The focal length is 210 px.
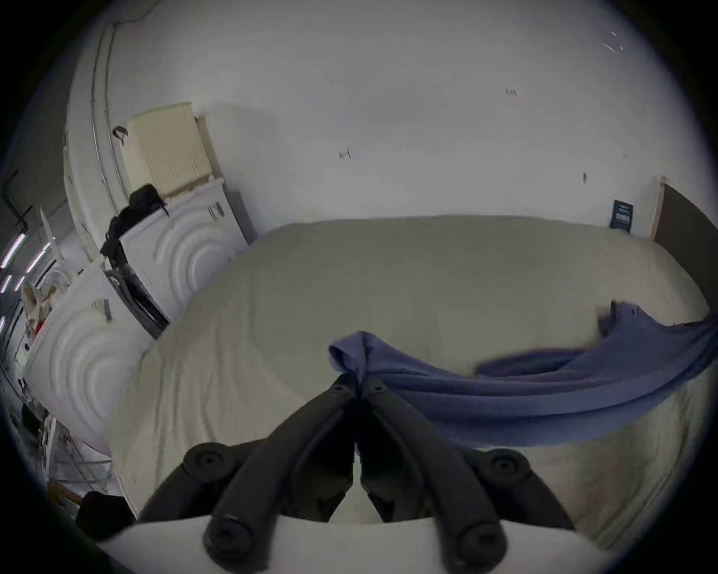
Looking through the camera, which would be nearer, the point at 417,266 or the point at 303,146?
the point at 417,266

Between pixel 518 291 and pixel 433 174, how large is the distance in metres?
0.53

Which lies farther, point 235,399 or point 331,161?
point 331,161

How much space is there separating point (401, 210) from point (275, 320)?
62.8cm

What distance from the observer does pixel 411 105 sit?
0.53m

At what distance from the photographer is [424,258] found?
0.49 m

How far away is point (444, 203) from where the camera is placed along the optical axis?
2.368 ft

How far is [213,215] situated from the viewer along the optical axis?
771 mm

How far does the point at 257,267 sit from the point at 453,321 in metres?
0.61

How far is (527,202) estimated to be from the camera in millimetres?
599

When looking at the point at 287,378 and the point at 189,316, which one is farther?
the point at 189,316

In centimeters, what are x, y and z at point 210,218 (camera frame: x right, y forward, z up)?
(-66.1, 75.7, 30.8)

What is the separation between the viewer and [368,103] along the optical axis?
1.824 feet

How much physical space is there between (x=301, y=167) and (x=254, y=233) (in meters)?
0.51

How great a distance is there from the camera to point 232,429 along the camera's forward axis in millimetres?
238

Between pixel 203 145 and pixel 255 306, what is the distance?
104.9 centimetres

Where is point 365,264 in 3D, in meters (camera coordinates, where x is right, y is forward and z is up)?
(0.014, 0.521, 0.057)

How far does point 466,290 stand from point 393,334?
17.0 centimetres

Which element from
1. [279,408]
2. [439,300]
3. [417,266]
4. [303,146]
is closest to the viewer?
[279,408]

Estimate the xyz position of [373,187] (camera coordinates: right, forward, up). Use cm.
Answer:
(5.4, 76.6, 39.0)

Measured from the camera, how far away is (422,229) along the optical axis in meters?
0.63

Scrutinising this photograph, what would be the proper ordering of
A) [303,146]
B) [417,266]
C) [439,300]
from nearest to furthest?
[439,300]
[417,266]
[303,146]

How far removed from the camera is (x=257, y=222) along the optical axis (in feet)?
3.40
